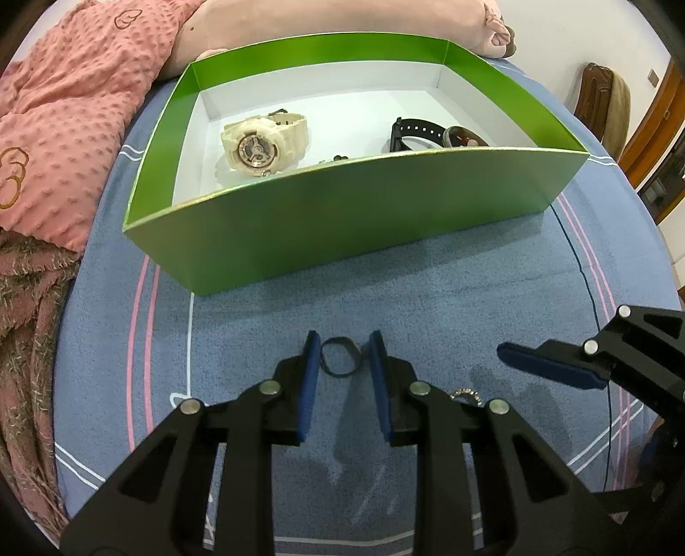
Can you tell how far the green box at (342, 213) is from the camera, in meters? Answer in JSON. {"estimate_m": 0.109}
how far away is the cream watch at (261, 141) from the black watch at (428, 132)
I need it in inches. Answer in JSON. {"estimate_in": 5.3}
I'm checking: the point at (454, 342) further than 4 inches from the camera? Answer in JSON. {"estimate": true}
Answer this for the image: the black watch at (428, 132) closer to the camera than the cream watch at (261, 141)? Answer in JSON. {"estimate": false}
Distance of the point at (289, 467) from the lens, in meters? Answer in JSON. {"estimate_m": 0.101}
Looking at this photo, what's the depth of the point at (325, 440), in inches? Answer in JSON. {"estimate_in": 4.3}
